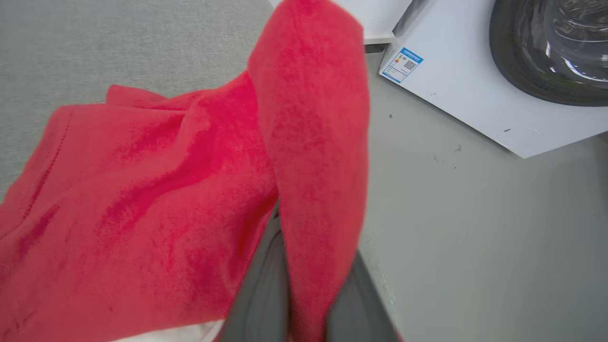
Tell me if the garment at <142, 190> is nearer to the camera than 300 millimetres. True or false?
True.
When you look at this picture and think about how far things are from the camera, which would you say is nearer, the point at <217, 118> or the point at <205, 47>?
The point at <217, 118>.
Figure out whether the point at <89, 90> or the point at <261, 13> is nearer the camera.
The point at <89, 90>.
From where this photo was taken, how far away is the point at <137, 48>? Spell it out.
One hundred ninety-five millimetres.
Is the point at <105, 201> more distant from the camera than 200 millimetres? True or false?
False.
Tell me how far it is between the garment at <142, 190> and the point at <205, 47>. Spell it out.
One hundred sixty-two millimetres.
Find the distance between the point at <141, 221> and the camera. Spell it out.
One hundred sixteen millimetres.
